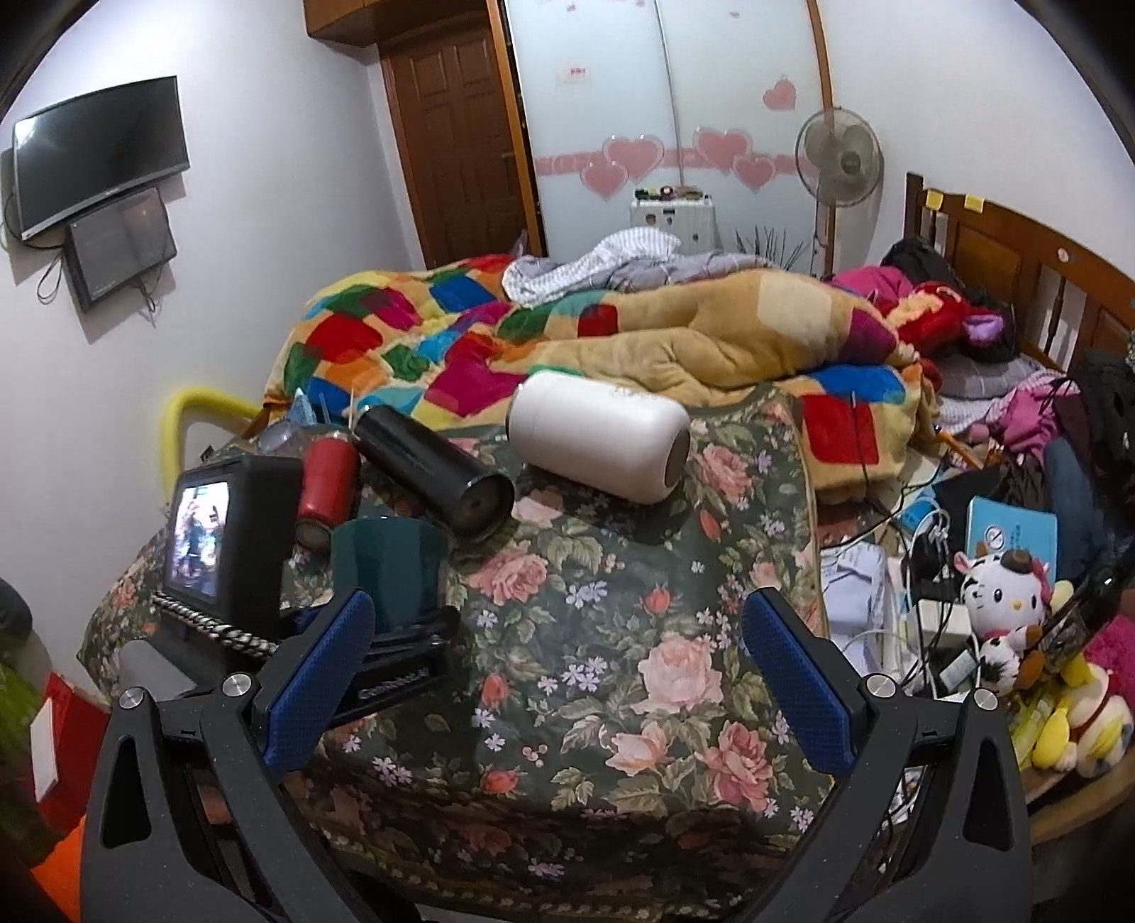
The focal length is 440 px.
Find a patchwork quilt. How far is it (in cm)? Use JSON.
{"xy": [639, 334], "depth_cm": 67.9}
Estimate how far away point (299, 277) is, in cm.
164.9
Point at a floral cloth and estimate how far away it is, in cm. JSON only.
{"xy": [604, 682], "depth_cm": 24.9}
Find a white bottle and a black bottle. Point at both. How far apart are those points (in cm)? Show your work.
White bottle: pixel (600, 444), depth ≈ 31.5 cm
Black bottle: pixel (433, 469), depth ≈ 33.2 cm
Offset in the image plane ≈ 12.8 cm
Depth offset = 33.2 - 31.5 = 1.7 cm
Straight-line distance = sqrt(offset in the image plane^2 + depth offset^2) = sqrt(12.8^2 + 1.7^2) = 12.9 cm
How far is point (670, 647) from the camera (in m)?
0.257
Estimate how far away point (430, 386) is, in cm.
67.5
